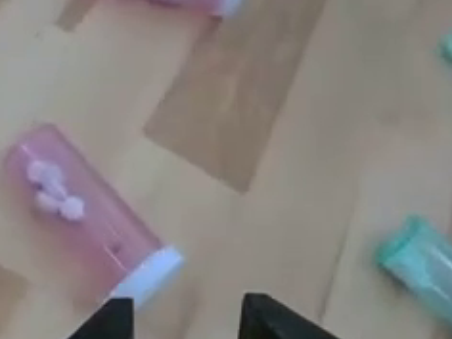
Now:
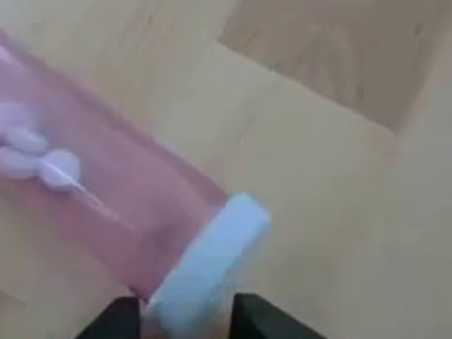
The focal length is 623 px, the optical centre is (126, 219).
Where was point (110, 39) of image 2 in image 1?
[79, 129]
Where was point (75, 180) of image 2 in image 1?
[71, 215]
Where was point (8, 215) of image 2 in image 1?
[29, 234]
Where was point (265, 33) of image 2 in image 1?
[169, 130]
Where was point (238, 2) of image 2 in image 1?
[153, 110]
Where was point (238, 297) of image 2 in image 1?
on the gripper
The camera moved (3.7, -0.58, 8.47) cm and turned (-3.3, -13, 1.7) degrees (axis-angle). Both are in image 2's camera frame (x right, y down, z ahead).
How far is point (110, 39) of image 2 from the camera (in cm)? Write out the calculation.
Same point in image 1: (79, 129)
Lens distortion: small
Corrected for the turn = (79, 129) rotated by (3.3, 13, -1.7) degrees = (218, 90)
Shift in x = 218 - 110 = 108 px
Pixels from centre = 218 - 126 = 92 px
Depth = (focal length * move right - pixels from centre * move ahead) / shift = (623 * 3.7 - 92 * 8.47) / 108 = (2305.1 - 779.24) / 108 = 1525.86 / 108 = 14.1 cm
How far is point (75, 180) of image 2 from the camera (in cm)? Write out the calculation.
Same point in image 1: (71, 215)
Lens distortion: small
Corrected for the turn = (71, 215) rotated by (3.3, 13, -1.7) degrees = (212, 178)
Shift in x = 212 - 75 = 137 px
Pixels from centre = 212 - 126 = 86 px
Depth = (focal length * move right - pixels from centre * move ahead) / shift = (623 * 3.7 - 86 * 8.47) / 137 = (2305.1 - 728.42) / 137 = 1576.68 / 137 = 11.5 cm
